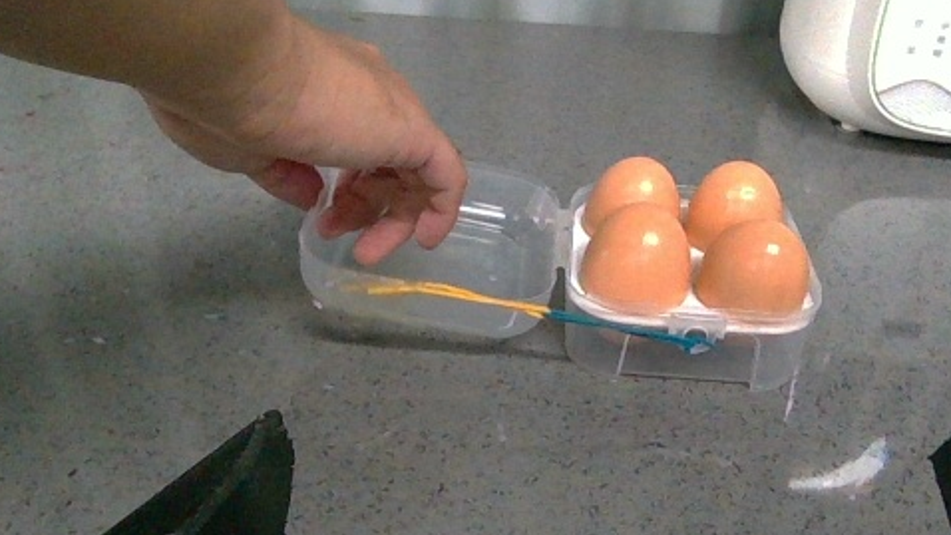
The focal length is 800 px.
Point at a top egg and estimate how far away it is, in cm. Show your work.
Position in the image: (639, 178)
Endpoints: (588, 200), (676, 181)
Span in pixels = √((676 − 588)² + (200 − 181)²) = 90 px
Physical span ≈ 3.8 cm
Depth = focal length × physical span / span in pixels = 800 × 3.8 / 90 = 33.8 cm
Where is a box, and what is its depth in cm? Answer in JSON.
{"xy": [512, 241], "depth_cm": 40.6}
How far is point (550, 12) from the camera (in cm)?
74.8
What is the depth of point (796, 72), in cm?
56.0
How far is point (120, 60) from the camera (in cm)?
18.2
